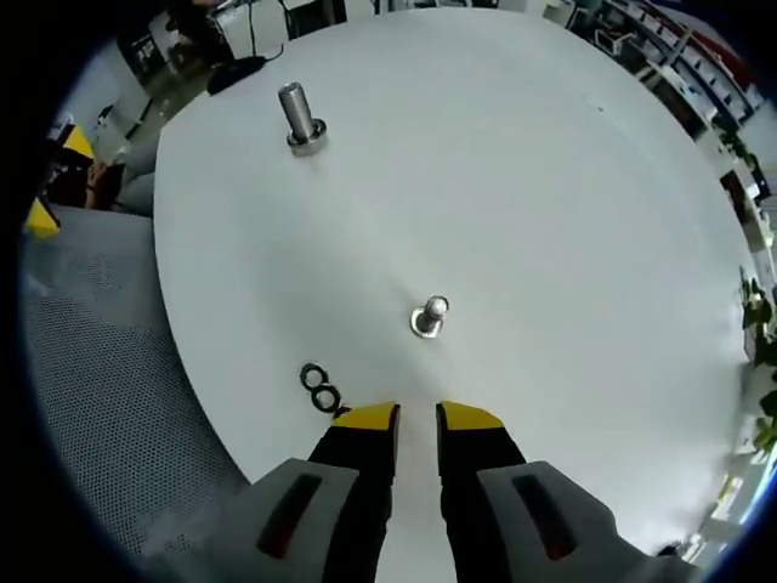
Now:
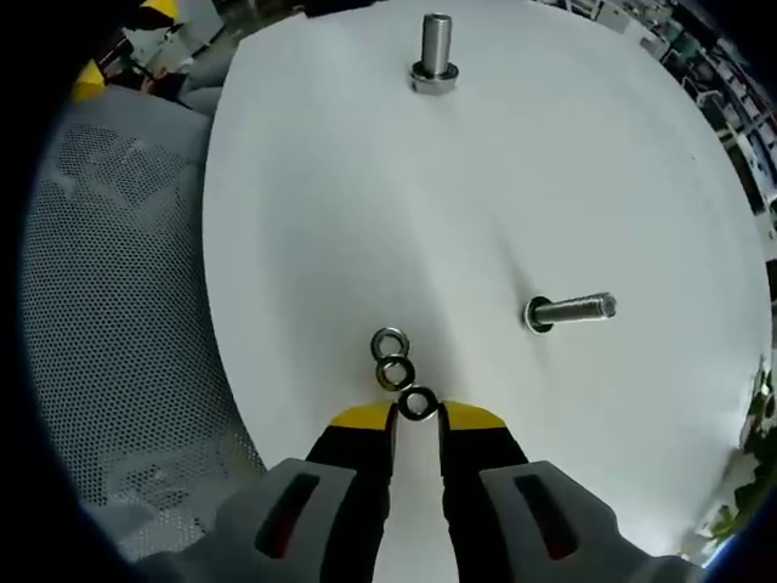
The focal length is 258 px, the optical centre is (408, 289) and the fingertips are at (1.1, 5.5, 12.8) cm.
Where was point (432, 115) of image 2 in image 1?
[313, 173]
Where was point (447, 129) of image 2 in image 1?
[324, 184]
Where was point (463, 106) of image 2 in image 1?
[337, 156]
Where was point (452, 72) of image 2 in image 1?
[319, 129]
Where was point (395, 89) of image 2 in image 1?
[278, 158]
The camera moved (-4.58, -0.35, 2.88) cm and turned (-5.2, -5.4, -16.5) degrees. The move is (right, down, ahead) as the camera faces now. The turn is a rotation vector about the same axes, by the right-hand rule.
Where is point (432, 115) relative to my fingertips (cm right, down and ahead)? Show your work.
In image 1: (313, 173)
Lens distortion: too large to triangulate
Estimated depth ≈ 14.7 cm
Right of the camera ≈ 1.7 cm
Down from the camera ≈ -11.9 cm
From the fingertips = (right, down, depth) − fingertips = (1.7, -11.9, 14.7) − (1.1, 5.5, 12.8) = (0.6, -17.4, 1.9) cm
Between the fingers? no
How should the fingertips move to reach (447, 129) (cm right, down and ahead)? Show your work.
In image 1: (324, 184)
Lens distortion: too large to triangulate
Estimated depth ≈ 14.5 cm
Right of the camera ≈ 2.6 cm
Down from the camera ≈ -10.6 cm
From the fingertips = (right, down, depth) − fingertips = (2.6, -10.6, 14.5) − (1.1, 5.5, 12.8) = (1.5, -16.1, 1.7) cm
Between the fingers? no
